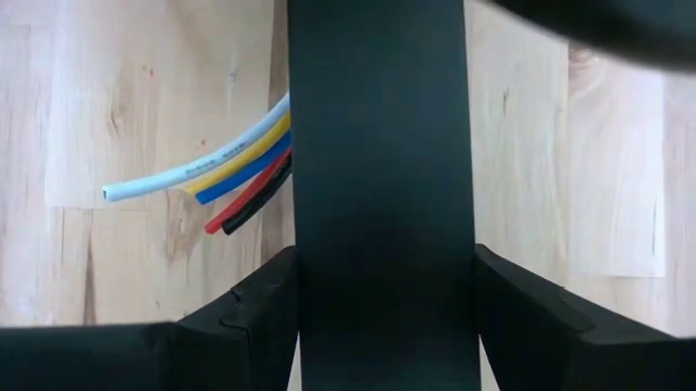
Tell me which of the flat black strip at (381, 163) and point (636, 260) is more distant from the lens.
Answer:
Looking at the flat black strip at (381, 163) and point (636, 260), the one further back is point (636, 260).
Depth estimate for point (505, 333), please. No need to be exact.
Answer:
Measured from the camera, point (505, 333) is 8 centimetres away.
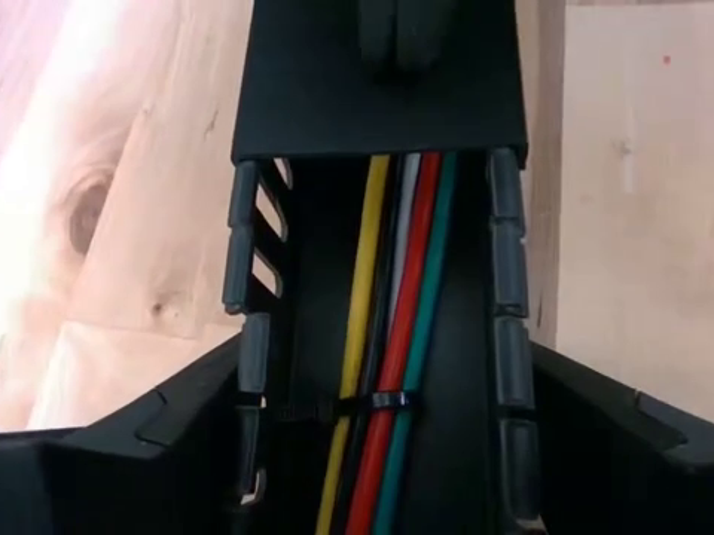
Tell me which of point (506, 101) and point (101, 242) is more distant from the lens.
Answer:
Looking at point (506, 101) and point (101, 242), the one further back is point (101, 242).
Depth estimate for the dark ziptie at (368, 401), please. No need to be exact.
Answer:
Measured from the camera, the dark ziptie at (368, 401) is 10 centimetres away.
